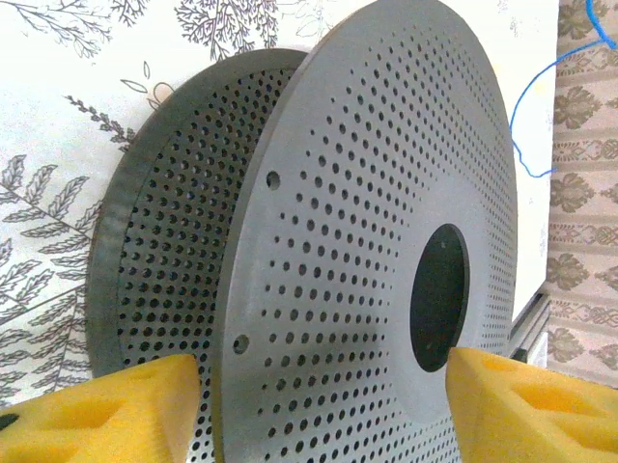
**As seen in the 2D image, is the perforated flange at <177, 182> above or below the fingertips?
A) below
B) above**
B) above

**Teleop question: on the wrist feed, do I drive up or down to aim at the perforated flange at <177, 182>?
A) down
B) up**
B) up

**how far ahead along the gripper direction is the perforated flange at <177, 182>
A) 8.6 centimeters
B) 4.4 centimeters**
B) 4.4 centimeters

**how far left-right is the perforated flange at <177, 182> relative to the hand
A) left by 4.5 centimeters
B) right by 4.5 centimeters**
A) left by 4.5 centimeters

